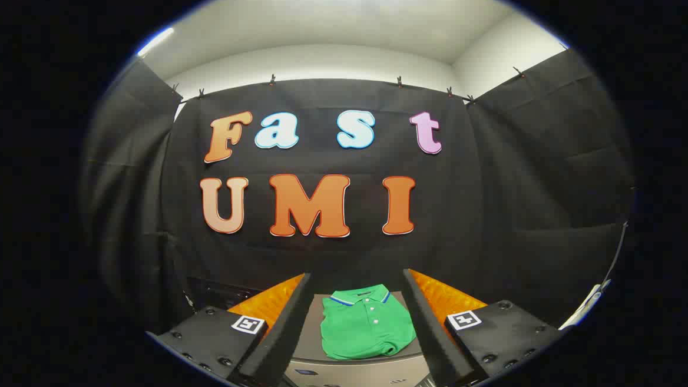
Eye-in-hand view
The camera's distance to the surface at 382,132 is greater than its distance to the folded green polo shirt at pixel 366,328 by 59.2 cm.
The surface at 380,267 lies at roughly 91.3 cm from the camera.
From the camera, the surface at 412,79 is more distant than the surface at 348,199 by 32.6 cm.
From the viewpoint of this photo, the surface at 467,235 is 97.0 cm away.
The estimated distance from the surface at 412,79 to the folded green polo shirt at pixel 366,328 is 185.3 cm.
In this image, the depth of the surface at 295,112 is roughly 96.8 cm.
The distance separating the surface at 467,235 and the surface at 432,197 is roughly 39.2 cm.
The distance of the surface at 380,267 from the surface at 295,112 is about 108.3 cm.
